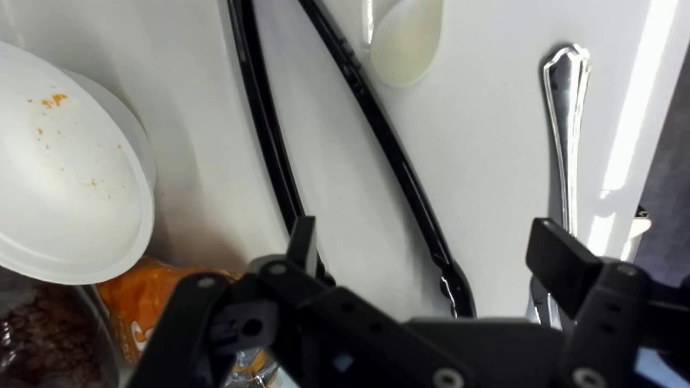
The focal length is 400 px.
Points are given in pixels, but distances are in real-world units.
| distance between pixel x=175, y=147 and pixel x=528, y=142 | 23 centimeters |
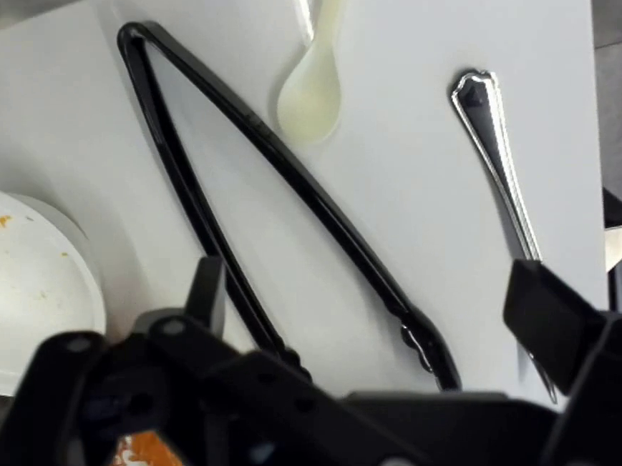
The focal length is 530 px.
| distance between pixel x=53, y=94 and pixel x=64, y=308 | 16 centimeters |
